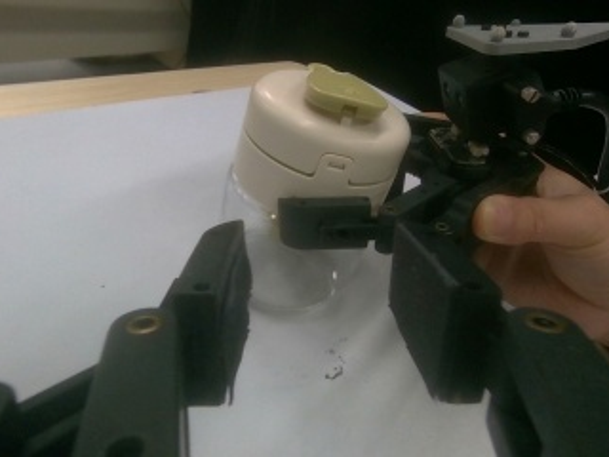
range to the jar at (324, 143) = 0.169m
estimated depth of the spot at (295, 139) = 0.171m
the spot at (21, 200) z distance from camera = 0.247m
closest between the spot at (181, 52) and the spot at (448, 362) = the spot at (448, 362)
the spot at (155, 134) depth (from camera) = 0.349m
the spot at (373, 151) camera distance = 0.174m
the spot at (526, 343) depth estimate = 0.065m
